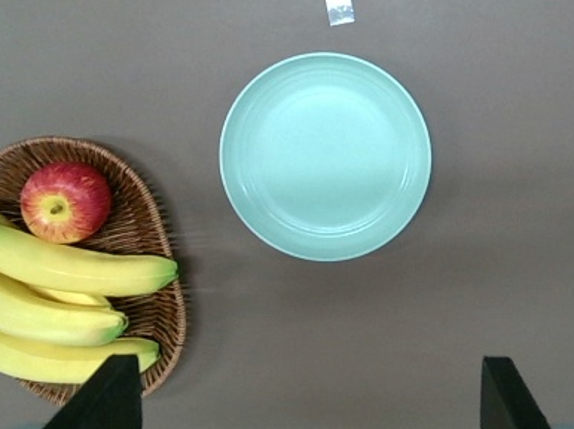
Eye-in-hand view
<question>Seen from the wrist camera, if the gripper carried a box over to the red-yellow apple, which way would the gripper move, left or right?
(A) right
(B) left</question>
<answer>(B)</answer>
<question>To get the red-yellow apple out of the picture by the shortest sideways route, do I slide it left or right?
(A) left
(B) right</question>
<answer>(A)</answer>
